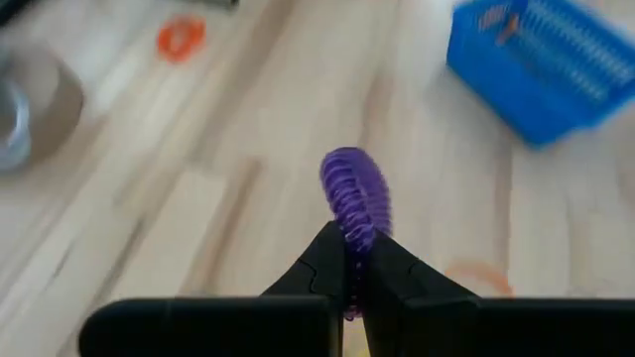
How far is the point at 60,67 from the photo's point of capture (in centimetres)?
27.8

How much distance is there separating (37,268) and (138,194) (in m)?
0.084

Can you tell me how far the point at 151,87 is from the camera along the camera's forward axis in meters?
0.310

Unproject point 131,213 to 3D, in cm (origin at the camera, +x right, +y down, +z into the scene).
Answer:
(-15.0, 2.5, 25.4)

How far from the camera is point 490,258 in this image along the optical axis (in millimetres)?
248

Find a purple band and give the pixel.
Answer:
(354, 196)

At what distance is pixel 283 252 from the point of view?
0.800 feet

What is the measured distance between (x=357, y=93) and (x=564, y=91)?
0.211 m

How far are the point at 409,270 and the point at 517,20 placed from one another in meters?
0.383

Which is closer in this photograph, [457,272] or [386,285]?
[386,285]

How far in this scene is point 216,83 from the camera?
31.5 cm

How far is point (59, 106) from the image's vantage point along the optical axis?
26.4 cm

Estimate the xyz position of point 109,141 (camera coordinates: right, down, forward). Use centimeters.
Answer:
(-18.6, -3.6, 28.2)

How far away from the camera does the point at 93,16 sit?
0.351m

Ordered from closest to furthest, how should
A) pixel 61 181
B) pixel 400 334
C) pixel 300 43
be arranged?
pixel 400 334 → pixel 61 181 → pixel 300 43

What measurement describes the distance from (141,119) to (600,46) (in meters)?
0.426

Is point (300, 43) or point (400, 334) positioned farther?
point (300, 43)

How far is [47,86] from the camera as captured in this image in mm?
264
